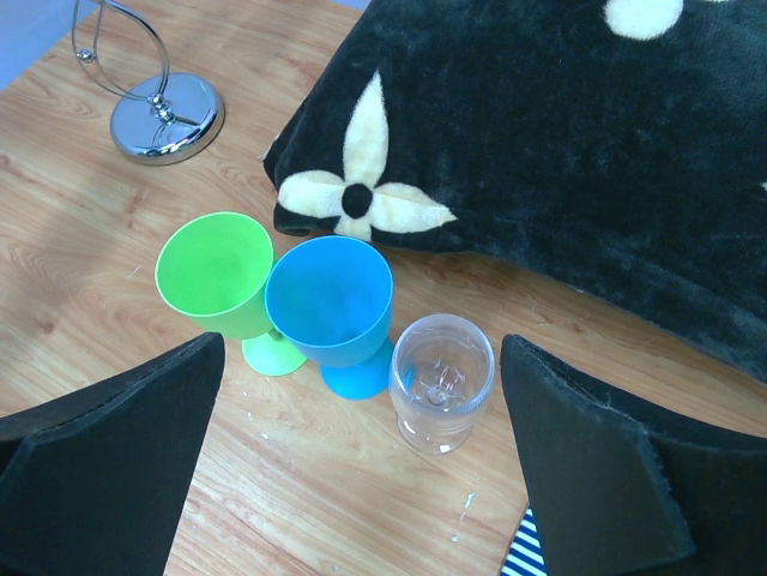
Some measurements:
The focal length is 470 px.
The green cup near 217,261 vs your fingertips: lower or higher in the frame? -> higher
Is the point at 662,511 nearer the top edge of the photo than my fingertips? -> no
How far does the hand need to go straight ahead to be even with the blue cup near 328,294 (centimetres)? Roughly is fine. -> approx. 15 centimetres
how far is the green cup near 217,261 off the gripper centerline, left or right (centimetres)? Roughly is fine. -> left 12 centimetres
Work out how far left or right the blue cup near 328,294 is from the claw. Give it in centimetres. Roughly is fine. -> left 3 centimetres
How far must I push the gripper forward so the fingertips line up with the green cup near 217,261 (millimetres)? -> approx. 173 millimetres
